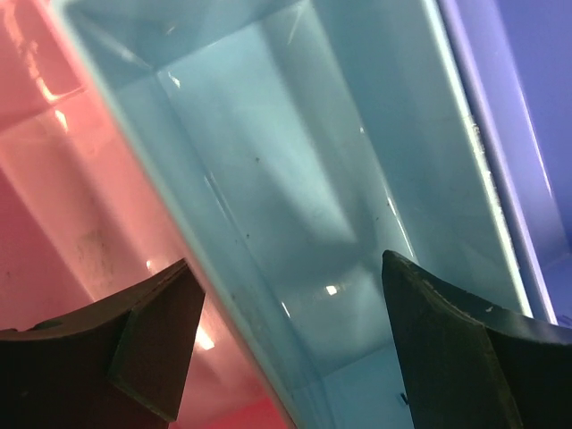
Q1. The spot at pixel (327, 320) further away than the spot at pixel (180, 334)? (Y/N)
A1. Y

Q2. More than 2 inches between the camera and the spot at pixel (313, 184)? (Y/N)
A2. Y

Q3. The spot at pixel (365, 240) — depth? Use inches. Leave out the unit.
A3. 6.3

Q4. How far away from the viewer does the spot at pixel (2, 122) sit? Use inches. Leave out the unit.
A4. 5.2

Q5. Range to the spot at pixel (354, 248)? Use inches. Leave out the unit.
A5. 6.3

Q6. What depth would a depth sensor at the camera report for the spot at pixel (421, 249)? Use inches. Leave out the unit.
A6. 6.2

